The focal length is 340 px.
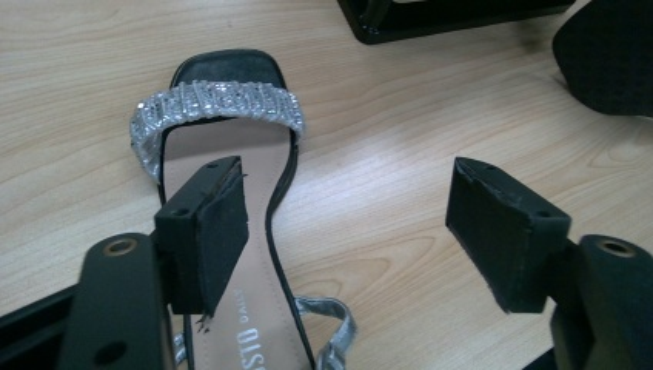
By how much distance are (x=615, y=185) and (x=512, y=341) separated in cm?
18.7

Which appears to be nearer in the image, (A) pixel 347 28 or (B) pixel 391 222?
(B) pixel 391 222

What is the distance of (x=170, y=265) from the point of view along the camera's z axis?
75mm

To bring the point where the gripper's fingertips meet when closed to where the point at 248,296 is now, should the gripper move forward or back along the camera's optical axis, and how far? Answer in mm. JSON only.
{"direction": "forward", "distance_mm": 51}

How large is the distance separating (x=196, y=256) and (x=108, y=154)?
171 mm

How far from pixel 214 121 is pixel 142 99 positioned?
2.28 inches

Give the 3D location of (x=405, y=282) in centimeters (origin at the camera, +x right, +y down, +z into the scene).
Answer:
(5.3, 6.6, 22.4)

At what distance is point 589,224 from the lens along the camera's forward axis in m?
0.280

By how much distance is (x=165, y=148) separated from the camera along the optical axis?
196mm

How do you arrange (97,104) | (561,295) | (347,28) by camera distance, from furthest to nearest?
(347,28), (97,104), (561,295)

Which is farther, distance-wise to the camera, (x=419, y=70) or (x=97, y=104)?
(x=419, y=70)

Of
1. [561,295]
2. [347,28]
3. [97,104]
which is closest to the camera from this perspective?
[561,295]

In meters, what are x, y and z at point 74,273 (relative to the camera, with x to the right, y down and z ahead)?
(-0.137, 0.048, 0.181)

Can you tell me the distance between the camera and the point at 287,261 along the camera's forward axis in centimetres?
21.0

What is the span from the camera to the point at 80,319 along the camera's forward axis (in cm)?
5.4

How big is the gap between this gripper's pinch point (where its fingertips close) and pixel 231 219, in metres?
0.041

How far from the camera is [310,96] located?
254 mm

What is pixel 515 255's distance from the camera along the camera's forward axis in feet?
0.250

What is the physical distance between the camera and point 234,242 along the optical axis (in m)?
0.097

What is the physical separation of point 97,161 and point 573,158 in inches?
14.83

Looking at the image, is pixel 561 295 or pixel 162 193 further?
pixel 162 193

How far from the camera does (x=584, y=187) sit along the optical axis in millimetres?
292

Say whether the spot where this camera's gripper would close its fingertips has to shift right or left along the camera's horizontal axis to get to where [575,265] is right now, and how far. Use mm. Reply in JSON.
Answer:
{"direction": "right", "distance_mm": 41}

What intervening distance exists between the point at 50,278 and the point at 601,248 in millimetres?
234

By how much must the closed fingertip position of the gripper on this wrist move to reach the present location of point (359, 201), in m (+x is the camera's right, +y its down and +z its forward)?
(0.013, 0.009, 0.124)

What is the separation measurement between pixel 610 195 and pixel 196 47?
0.371 meters

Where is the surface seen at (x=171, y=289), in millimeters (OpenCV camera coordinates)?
(-36, 24, 77)
